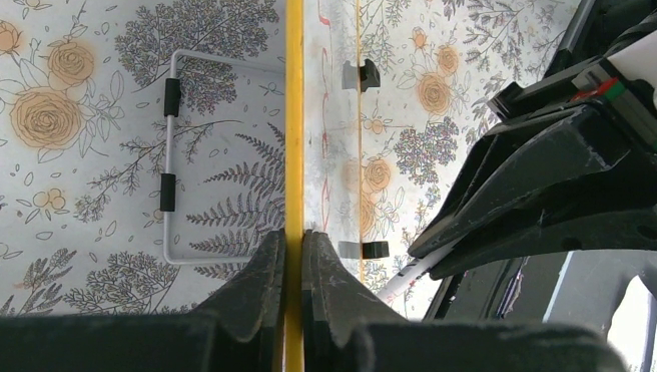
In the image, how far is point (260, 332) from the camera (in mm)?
66

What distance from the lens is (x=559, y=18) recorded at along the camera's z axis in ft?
1.737

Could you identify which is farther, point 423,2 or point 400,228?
point 423,2

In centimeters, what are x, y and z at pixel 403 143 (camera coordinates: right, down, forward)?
(6.8, -3.9, 40.0)

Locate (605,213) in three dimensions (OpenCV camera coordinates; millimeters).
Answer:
(103, 10, 165)

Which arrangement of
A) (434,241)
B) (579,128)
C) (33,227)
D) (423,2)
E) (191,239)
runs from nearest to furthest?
(579,128)
(434,241)
(33,227)
(191,239)
(423,2)

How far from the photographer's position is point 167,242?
294mm

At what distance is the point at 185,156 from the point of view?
1.001 feet

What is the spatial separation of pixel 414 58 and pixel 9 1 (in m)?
0.323

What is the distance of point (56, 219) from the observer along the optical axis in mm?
263

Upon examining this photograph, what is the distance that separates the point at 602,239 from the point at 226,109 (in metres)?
0.250

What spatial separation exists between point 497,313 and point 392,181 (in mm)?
178

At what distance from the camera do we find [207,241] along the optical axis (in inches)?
12.12

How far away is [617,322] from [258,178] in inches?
18.80

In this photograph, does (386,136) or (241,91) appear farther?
(386,136)

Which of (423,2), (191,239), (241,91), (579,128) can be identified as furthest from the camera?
(423,2)

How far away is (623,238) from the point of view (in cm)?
16.7

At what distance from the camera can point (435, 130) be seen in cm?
42.0

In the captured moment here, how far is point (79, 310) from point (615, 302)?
576mm

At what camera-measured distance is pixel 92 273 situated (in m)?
0.271

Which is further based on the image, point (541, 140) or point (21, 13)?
point (21, 13)

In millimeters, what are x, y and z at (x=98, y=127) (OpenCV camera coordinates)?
(-154, -39, 279)
